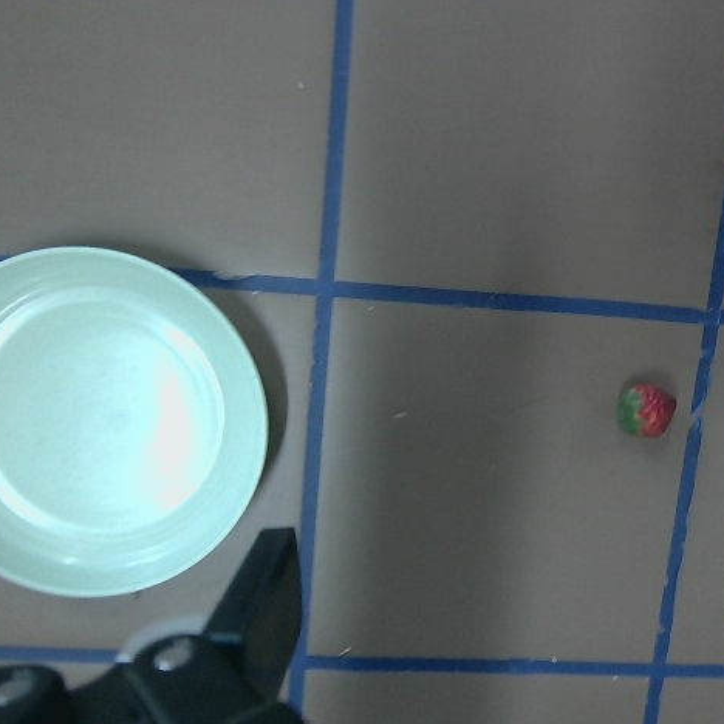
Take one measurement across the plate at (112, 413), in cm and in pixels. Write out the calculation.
Real size: about 20.0 cm
Edges: (111, 251), (111, 594)
Size in the image = 594 - 251 = 343 px
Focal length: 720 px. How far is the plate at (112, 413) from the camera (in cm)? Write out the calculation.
Distance = focal length * real size / size in the image = 720 * 20.0 / 343 = 42.0 cm
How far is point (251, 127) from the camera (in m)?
0.408
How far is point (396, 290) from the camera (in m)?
0.431
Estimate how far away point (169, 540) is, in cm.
43.3
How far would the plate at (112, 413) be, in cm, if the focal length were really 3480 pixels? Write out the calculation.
Distance = focal length * real size / size in the image = 3480 * 20.0 / 343 = 202.9 cm
